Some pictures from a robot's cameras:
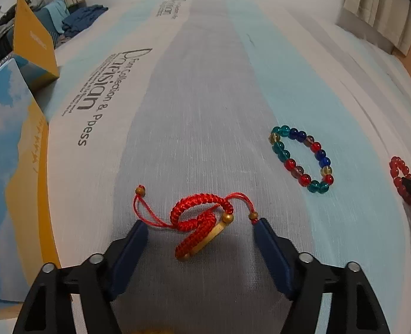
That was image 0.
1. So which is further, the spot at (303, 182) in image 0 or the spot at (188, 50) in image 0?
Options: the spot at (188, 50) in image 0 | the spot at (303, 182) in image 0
the spot at (188, 50) in image 0
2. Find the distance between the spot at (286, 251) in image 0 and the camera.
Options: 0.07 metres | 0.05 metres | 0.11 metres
0.07 metres
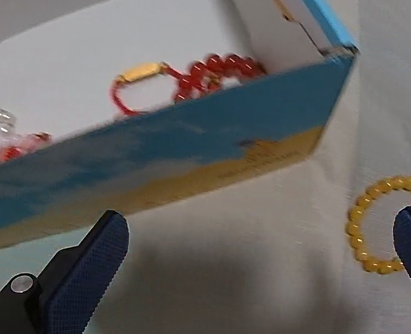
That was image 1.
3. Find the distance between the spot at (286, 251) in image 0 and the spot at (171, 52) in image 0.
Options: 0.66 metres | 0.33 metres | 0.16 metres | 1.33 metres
0.33 metres
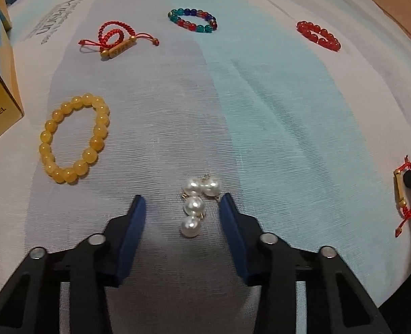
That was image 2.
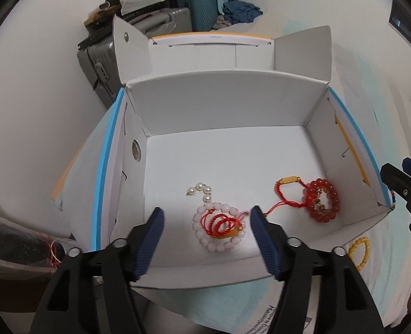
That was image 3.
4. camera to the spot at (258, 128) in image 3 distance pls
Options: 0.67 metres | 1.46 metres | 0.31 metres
0.31 metres
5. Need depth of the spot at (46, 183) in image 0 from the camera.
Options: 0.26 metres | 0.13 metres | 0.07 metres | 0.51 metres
0.13 metres
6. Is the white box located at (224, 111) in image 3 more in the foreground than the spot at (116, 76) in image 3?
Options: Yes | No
Yes
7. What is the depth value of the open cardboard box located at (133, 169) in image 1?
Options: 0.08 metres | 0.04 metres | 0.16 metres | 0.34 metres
0.16 metres
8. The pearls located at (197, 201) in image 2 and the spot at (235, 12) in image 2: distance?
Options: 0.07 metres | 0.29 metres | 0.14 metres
0.29 metres
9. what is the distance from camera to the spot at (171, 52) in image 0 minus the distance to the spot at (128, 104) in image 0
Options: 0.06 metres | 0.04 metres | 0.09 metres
0.09 metres
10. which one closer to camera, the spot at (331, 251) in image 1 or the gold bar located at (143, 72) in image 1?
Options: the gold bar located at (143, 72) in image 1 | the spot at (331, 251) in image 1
the spot at (331, 251) in image 1
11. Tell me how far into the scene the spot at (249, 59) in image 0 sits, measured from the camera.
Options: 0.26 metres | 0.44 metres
0.26 metres
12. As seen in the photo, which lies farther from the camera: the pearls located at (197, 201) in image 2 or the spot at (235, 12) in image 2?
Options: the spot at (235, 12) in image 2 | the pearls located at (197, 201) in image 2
the spot at (235, 12) in image 2
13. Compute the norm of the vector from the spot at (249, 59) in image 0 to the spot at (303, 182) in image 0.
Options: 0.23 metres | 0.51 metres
0.23 metres
